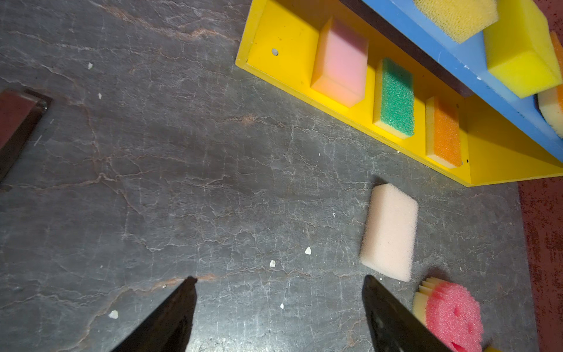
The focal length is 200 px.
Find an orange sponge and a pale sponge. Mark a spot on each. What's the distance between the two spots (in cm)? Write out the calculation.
Orange sponge: pixel (442, 121), depth ≈ 37.2 cm
Pale sponge: pixel (388, 242), depth ≈ 26.5 cm
Difference in the image plane ≈ 24.1 cm
Depth difference = 37.2 − 26.5 = 10.7 cm
Distance = √(difference in the image plane² + depth difference²) = √(24.1² + 10.7²) = 26.4 cm
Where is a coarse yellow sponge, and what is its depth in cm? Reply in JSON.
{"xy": [462, 17], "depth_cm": 16.7}
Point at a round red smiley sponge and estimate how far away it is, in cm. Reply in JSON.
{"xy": [446, 309], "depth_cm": 27.3}
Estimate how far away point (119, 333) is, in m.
0.163
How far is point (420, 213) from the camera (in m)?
0.345
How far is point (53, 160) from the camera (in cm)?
16.6
